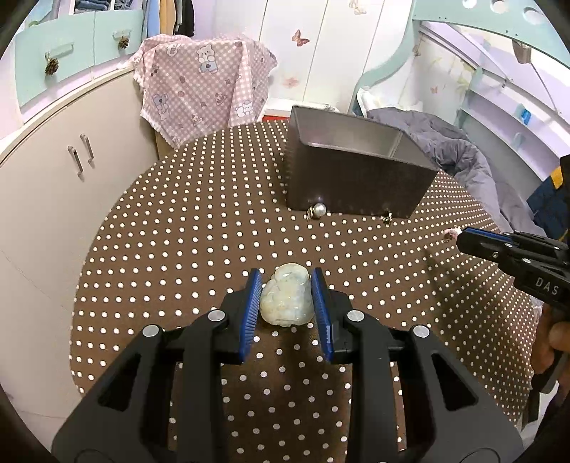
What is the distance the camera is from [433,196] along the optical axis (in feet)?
0.87

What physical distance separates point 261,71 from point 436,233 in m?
1.23

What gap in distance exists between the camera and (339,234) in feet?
0.62

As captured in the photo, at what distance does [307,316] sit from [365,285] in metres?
0.07

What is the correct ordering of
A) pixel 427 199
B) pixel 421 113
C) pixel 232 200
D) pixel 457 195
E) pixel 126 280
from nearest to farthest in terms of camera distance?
pixel 126 280
pixel 232 200
pixel 427 199
pixel 457 195
pixel 421 113

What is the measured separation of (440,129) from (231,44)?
1411 millimetres

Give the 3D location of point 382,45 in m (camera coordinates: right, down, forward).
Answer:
(0.714, -1.295, 1.118)

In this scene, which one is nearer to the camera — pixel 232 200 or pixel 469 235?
pixel 469 235

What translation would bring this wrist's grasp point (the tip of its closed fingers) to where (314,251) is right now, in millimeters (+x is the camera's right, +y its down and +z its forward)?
(23, -10, 41)

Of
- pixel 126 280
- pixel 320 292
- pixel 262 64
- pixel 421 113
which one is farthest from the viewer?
pixel 421 113

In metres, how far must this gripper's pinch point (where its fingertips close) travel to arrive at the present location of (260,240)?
0.05

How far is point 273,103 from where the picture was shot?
1340mm

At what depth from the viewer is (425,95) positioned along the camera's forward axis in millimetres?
1384

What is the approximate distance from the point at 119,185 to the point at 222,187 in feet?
2.50

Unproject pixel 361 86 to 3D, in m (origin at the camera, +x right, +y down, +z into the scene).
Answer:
(0.566, -1.003, 1.364)

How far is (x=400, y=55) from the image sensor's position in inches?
45.33

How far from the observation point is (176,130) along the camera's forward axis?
851mm

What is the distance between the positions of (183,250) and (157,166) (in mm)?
126

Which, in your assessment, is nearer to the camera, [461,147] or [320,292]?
[320,292]

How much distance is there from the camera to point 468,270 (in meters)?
0.18

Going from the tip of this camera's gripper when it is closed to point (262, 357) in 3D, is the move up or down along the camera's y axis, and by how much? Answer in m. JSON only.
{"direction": "down", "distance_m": 0.045}

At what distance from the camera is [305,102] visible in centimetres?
145.4

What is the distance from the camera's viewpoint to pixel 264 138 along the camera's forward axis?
0.29 m

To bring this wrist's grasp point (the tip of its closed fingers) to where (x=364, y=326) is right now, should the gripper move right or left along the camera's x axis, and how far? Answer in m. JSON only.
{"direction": "right", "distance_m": 0.029}

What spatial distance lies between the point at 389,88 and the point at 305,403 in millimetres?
1896

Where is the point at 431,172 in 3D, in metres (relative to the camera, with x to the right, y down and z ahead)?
(0.137, -0.046, 0.172)

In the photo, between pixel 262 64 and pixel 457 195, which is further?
pixel 262 64
